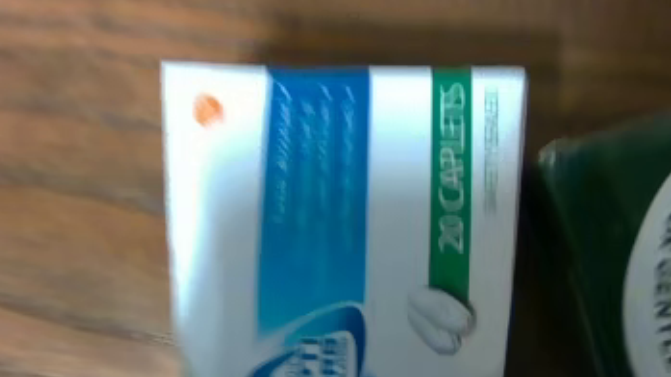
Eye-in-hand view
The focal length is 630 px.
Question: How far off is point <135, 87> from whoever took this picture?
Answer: Around 12.1 centimetres

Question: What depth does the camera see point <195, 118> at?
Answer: Around 8.9 centimetres

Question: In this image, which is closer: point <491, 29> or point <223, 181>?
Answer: Point <223, 181>

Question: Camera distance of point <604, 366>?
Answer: Around 8.5 centimetres

